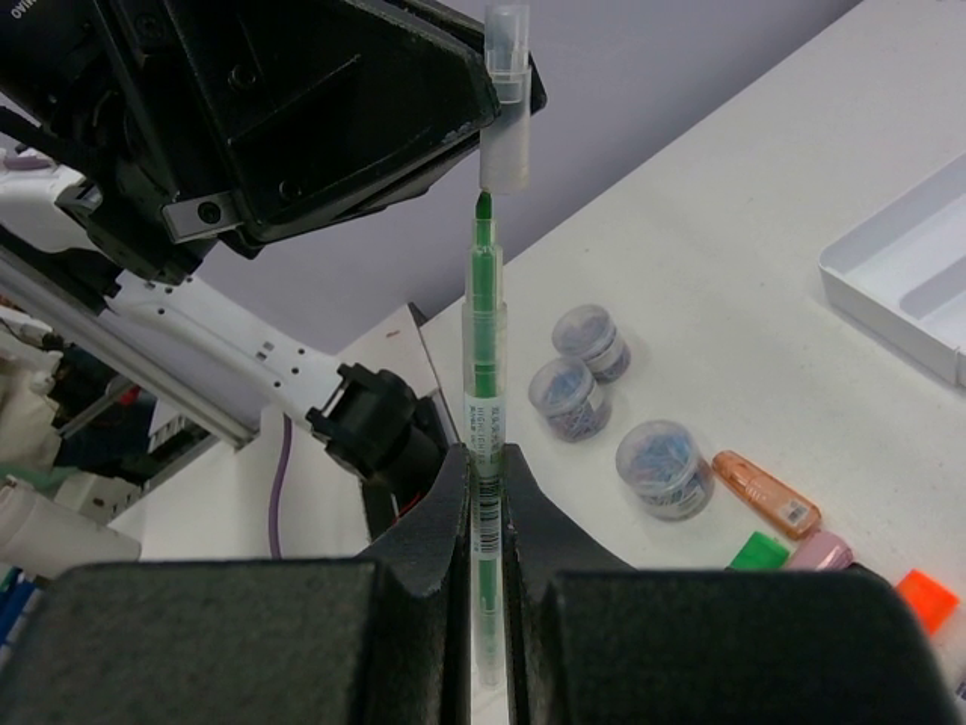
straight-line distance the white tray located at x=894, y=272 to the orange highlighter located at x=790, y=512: 22.4 cm
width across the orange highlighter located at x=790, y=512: 2.5 cm
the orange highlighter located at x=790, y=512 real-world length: 8.4 cm
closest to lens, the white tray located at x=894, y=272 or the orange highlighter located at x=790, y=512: the orange highlighter
